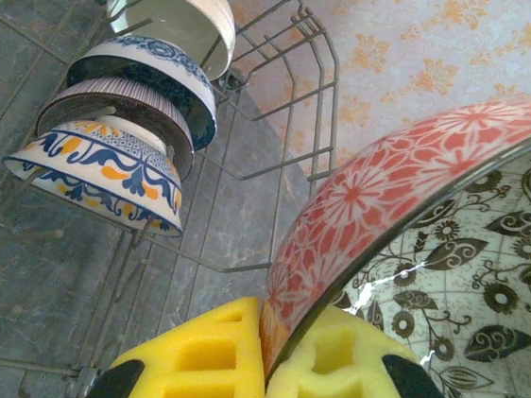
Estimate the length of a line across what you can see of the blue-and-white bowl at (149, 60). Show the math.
Physical span ~ 9.4 cm
Edges: (90, 49), (214, 112)
Span in pixels = sqrt((214 - 90)**2 + (112 - 49)**2) = 139 px
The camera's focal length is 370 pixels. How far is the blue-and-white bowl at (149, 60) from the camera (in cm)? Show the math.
Depth = focal length * physical span / span in pixels = 370 * 9.4 / 139 = 25.0 cm
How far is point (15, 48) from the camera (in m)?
0.312
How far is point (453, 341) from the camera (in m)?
0.132
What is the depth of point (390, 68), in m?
0.512
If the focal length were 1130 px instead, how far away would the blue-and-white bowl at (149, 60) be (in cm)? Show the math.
Depth = focal length * physical span / span in pixels = 1130 * 9.4 / 139 = 76.4 cm
